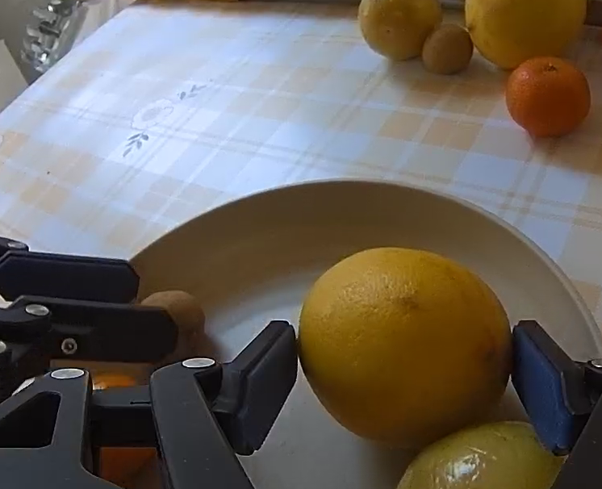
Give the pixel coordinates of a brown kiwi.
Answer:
(182,307)

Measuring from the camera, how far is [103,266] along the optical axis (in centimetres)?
21.7

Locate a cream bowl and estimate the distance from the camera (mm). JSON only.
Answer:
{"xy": [352, 194], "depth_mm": 224}

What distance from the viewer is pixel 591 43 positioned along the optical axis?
28.3 centimetres

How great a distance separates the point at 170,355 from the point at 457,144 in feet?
0.51

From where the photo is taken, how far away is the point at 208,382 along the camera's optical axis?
10.4 cm

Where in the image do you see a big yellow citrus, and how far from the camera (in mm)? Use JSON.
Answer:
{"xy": [525, 15], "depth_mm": 252}

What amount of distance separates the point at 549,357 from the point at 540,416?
0.038 feet

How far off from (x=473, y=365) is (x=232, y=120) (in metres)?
0.25

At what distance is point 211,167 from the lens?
0.31 meters

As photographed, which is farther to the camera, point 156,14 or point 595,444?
point 156,14

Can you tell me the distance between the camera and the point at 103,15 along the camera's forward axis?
1.926ft

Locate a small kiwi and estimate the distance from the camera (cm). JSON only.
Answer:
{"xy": [449, 49], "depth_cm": 28.9}

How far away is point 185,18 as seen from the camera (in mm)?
472

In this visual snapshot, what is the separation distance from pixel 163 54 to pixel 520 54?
27.8cm

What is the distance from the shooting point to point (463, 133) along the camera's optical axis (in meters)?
0.27

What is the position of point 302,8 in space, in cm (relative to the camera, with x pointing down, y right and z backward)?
(-16.8, -0.3, -41.1)

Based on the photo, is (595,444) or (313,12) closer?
(595,444)

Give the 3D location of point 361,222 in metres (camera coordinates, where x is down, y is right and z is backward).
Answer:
(-0.008, 0.022, -0.224)

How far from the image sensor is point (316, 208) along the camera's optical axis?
0.23m

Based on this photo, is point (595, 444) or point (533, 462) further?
point (533, 462)

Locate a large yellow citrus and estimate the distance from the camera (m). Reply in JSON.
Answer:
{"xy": [406, 342], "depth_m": 0.119}

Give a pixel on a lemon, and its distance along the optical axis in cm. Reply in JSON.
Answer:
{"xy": [481, 463], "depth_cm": 10.9}
